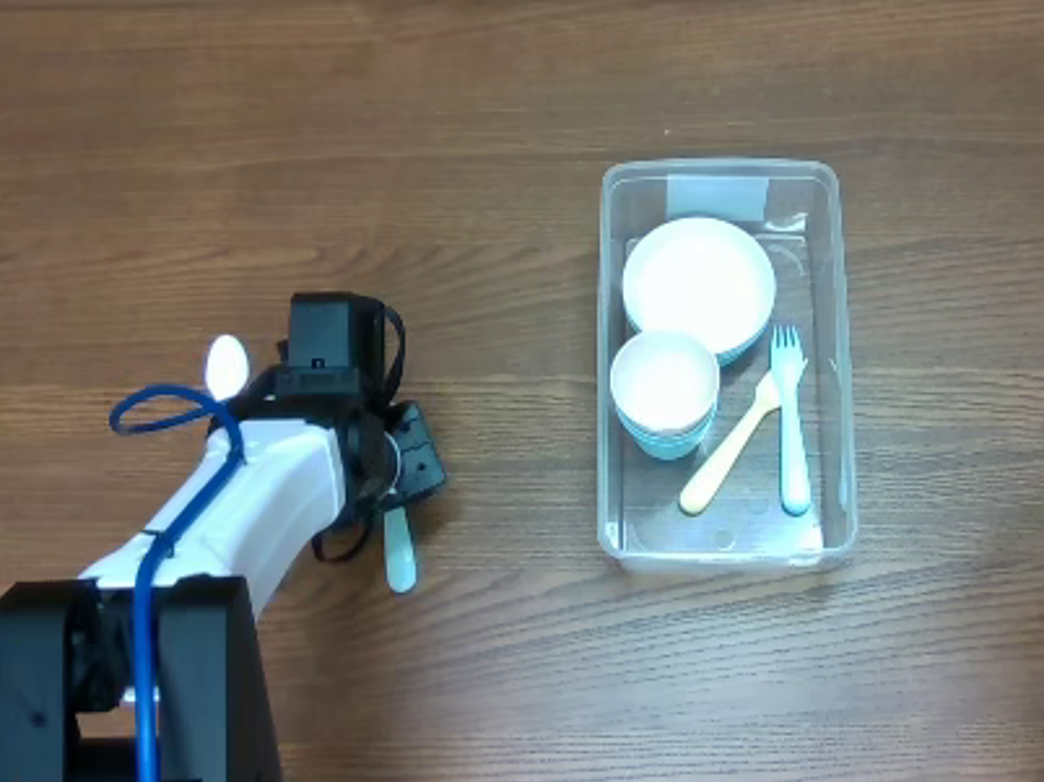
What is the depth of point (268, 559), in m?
0.55
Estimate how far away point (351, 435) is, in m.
0.67
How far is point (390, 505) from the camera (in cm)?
83.0
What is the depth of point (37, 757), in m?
0.44
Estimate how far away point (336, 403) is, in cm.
65.6
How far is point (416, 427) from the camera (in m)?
0.84
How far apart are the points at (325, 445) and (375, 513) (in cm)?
21.5
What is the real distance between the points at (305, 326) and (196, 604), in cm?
30.2
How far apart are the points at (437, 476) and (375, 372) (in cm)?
11.5
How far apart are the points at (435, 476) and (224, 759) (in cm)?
40.2
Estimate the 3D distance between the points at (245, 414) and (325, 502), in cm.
7.0
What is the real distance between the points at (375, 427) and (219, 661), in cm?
25.8
